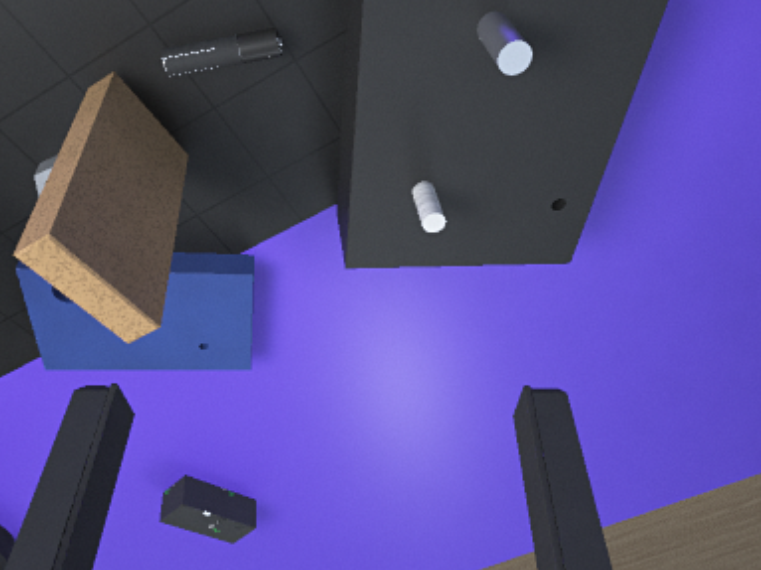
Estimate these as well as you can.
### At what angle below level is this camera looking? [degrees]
47°

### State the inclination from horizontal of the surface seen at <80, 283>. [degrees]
0°

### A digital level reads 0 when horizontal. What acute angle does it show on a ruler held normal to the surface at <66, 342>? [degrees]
90°

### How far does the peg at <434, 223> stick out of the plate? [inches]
0.8 in

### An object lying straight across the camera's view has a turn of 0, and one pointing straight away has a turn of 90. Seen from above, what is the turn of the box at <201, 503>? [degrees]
46°

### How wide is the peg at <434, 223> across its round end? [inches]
0.3 in

